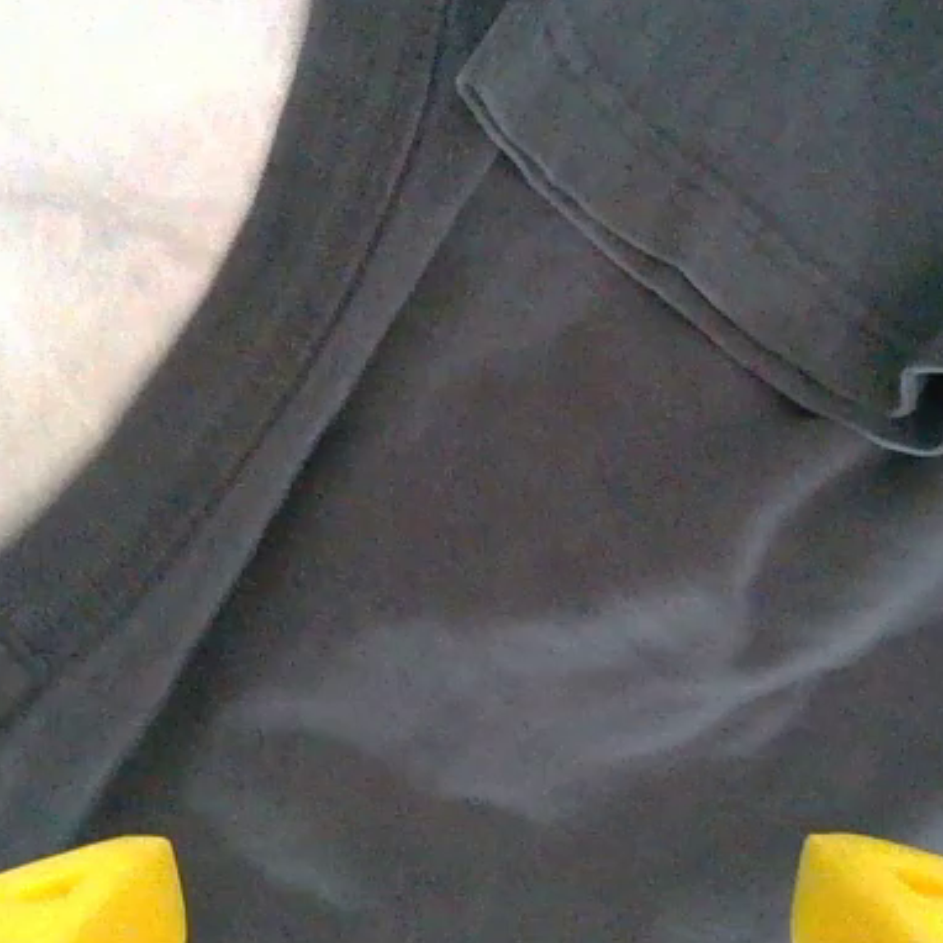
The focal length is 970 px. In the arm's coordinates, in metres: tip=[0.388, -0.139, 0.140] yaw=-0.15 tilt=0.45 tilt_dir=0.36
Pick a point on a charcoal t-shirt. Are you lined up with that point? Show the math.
Charcoal t-shirt: pixel (643, 494)
Spot straight below the gripper: (259, 568)
Gap right in the image ≈ 0.089 m
Gap up in the image ≈ 0.008 m
Image right, in the arm's axes = (cos(yaw), sin(yaw)) = (cos(-0.15), sin(-0.15)) = (0.989, -0.149)
Image up, in the arm's axes = (-sin(yaw), cos(yaw)) = (0.149, 0.989)
Move = gap right × image right + gap up × image up = 0.089 × (0.989, -0.149) + 0.008 × (0.149, 0.989) = (0.089, -0.005) m
Goal = tip + move = (0.388, -0.139) + (0.089, -0.005) = (0.477, -0.144) m
Distance to move = √(0.089² + (-0.005)²) = 0.089 m
Lined up (within 0.02 m)? 0.089 ≥ 0.02, so no
